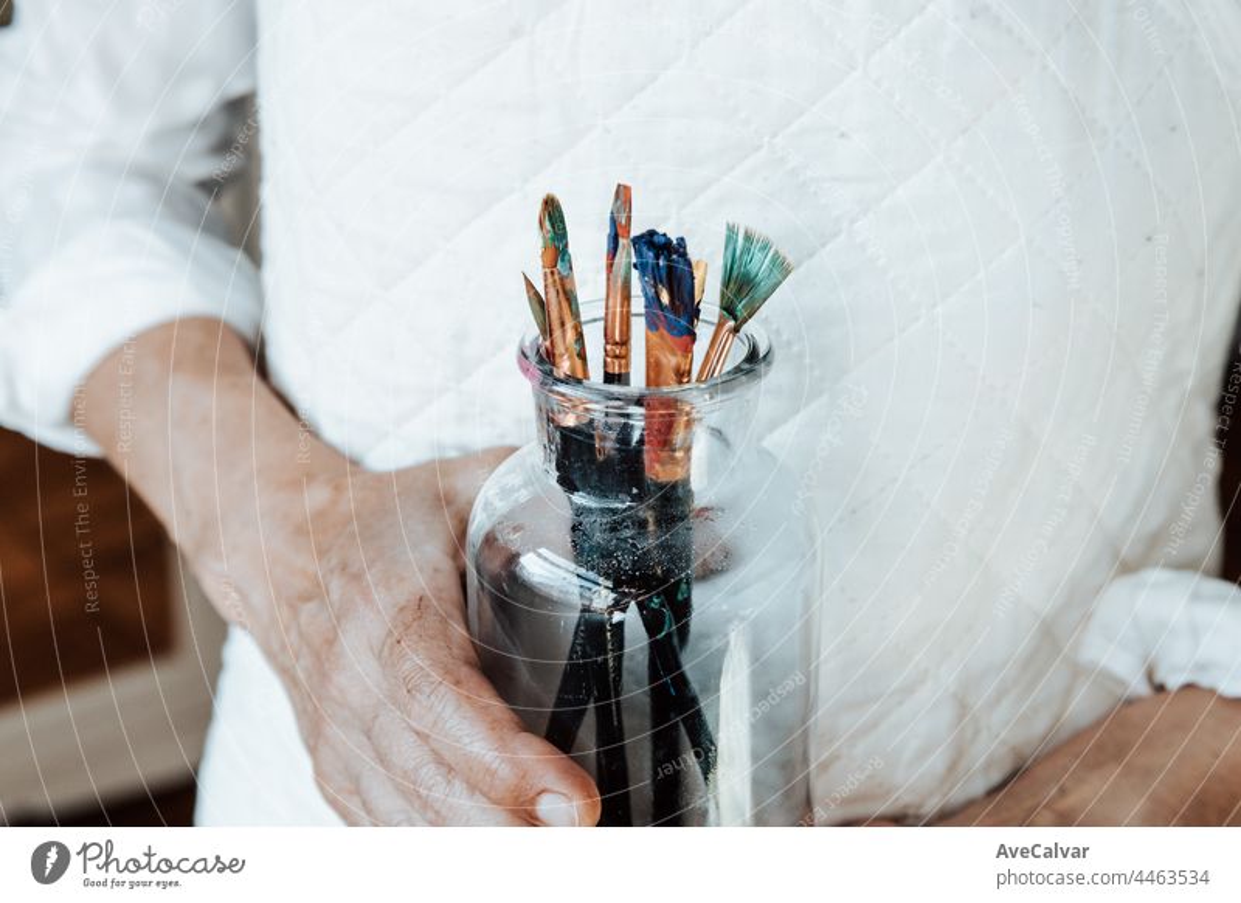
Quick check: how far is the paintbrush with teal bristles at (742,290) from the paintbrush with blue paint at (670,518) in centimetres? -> 7.5
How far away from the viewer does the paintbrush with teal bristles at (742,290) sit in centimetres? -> 49.6
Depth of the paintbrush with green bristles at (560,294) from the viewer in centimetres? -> 47.8
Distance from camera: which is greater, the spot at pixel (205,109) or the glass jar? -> spot at pixel (205,109)
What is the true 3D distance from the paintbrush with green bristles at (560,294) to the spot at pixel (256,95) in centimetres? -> 16.9
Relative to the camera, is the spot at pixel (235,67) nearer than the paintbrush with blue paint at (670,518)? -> No
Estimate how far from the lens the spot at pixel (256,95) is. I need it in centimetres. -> 57.6
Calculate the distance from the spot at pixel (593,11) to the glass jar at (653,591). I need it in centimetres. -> 19.8
